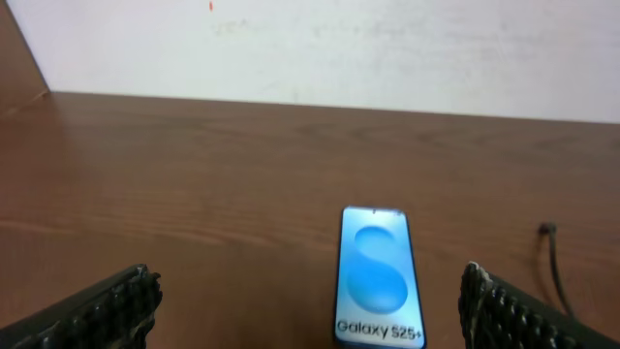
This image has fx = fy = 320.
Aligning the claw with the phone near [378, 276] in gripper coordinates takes 0.063 meters to the right and 0.145 meters down.
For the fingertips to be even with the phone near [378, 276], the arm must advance 0.154 meters.
